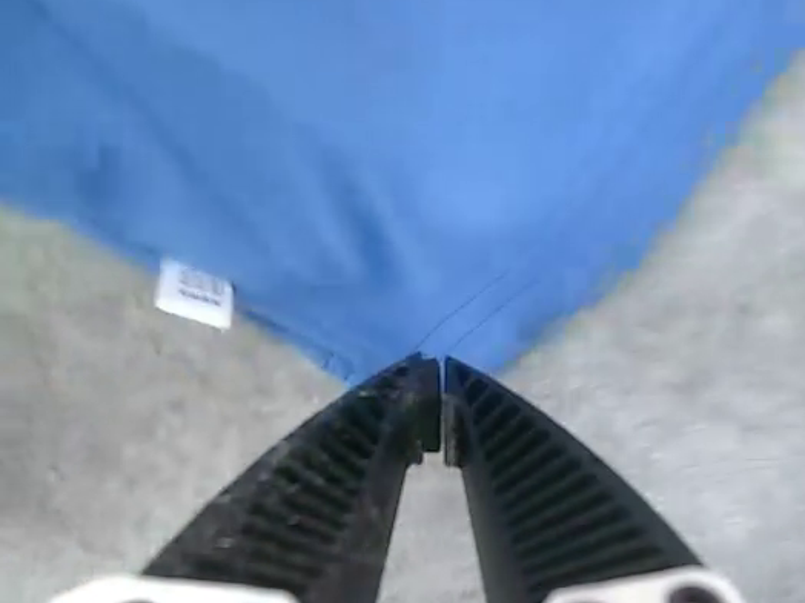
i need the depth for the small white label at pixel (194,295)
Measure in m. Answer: 0.177 m
